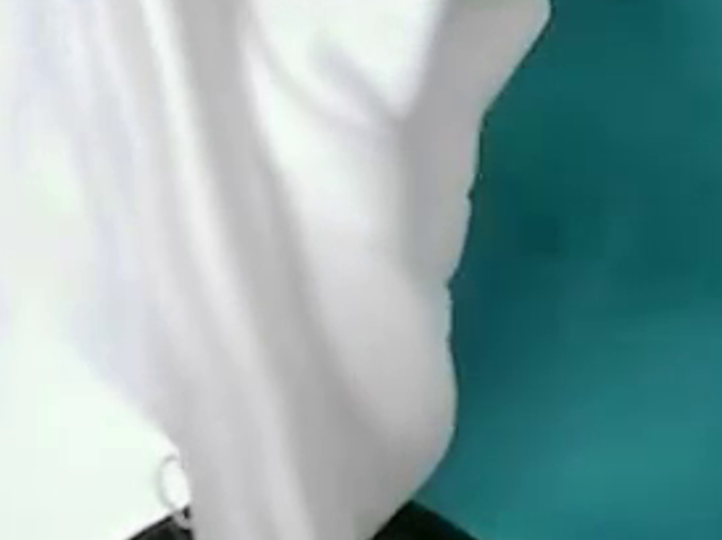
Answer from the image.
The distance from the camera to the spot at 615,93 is 7.6 inches.
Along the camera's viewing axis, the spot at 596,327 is 7.7 inches out.
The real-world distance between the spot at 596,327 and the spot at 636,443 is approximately 0.8 inches.
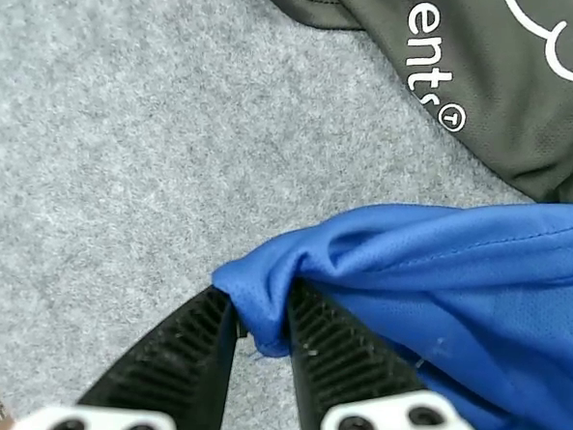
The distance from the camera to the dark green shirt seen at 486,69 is 7.1 inches.
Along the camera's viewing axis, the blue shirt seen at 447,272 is 5.5 inches out.
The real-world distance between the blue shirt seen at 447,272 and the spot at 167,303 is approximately 5.0 inches.
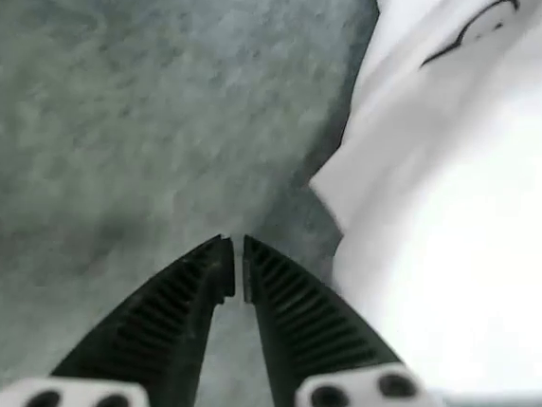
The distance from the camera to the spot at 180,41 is 5.6 inches.
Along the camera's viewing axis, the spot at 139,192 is 6.5 inches out.
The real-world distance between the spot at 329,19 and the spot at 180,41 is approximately 2.0 inches.
